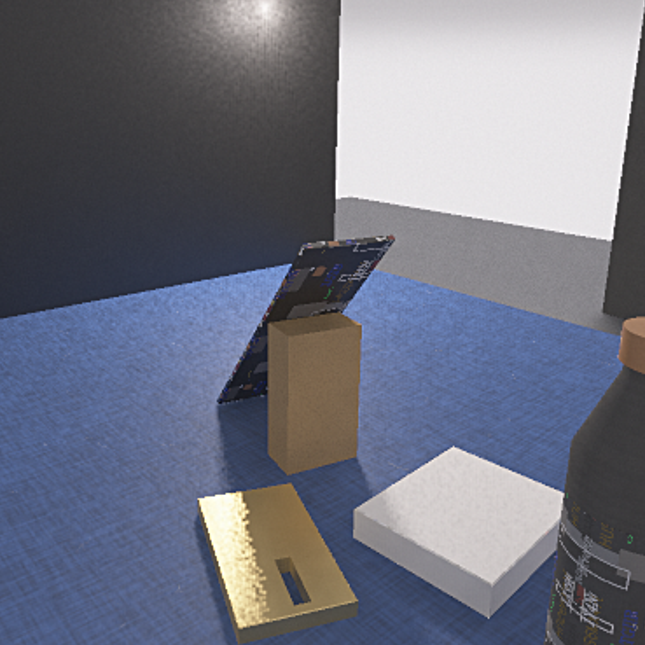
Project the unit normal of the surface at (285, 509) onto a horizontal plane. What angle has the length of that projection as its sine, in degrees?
0°
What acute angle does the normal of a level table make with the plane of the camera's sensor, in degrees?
19°
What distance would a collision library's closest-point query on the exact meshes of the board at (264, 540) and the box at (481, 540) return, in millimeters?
22mm
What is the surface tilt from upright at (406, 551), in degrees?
0°
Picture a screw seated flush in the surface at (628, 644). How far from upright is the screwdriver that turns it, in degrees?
90°
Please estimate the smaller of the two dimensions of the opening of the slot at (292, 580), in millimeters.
9mm
